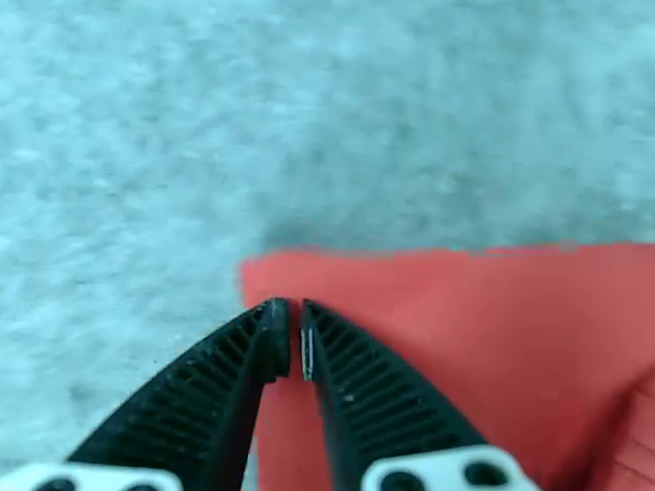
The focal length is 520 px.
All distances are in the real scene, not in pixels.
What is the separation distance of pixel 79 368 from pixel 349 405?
8.6 cm

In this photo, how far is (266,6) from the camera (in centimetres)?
13.7

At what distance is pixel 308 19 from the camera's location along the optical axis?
0.139 metres

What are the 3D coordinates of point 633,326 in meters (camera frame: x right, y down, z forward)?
(0.078, 0.020, 0.137)

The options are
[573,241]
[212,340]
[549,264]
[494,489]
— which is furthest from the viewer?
[573,241]

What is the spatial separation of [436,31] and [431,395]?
0.100 m

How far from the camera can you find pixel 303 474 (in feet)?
0.466

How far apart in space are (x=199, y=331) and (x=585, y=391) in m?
0.104

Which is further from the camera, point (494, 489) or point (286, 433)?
point (286, 433)

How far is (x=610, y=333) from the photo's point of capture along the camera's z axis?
0.137 metres

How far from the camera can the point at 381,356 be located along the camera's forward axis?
108 mm

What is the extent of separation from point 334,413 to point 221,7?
0.350 feet

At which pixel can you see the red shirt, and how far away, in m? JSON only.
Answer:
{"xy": [470, 349], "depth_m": 0.137}

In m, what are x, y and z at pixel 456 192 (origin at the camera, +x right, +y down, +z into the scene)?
(0.037, -0.015, 0.150)

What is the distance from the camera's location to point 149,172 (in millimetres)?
138

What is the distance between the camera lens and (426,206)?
14.9cm

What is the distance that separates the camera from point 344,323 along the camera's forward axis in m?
0.120

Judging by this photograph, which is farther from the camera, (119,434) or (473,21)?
(473,21)
